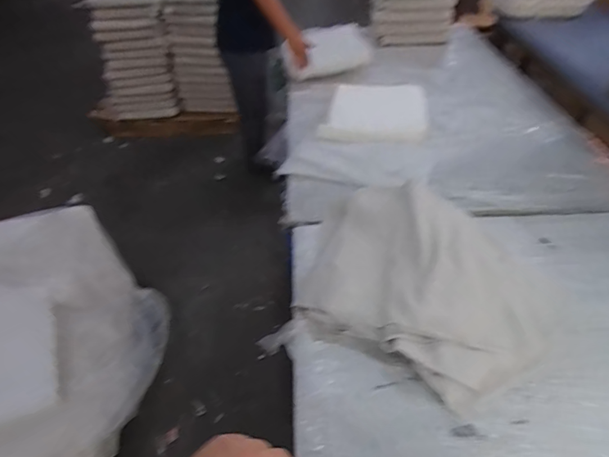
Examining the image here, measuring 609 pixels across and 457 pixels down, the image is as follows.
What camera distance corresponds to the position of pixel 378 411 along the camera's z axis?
2.795 feet

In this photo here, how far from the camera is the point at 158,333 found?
157.6cm

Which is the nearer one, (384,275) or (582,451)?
(582,451)

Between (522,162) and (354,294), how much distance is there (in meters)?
0.944

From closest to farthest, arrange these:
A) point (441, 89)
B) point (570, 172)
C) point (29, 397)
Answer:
1. point (29, 397)
2. point (570, 172)
3. point (441, 89)

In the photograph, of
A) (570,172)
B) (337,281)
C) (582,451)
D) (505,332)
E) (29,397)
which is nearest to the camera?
(582,451)

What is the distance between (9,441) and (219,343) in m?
0.763

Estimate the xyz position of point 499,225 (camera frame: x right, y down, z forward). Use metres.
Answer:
(0.597, -0.008, 1.251)

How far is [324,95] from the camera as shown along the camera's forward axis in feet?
6.352

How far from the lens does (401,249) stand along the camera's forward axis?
1049 millimetres

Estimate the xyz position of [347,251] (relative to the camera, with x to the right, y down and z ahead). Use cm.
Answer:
(11.8, 6.4, 112.0)

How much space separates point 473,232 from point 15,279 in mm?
1584

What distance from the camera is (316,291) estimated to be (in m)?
1.074

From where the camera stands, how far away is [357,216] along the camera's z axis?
1172 millimetres

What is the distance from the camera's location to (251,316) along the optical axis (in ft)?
5.943

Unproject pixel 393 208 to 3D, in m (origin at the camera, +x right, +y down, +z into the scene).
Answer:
(0.246, -0.053, 1.122)

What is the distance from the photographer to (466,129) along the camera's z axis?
1693mm

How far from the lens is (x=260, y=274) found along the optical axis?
196.5 cm

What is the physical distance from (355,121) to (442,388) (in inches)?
45.18

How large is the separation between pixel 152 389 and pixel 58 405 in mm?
400

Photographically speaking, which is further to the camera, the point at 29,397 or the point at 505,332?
the point at 29,397

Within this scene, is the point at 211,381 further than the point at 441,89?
No

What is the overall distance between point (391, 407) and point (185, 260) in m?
1.473
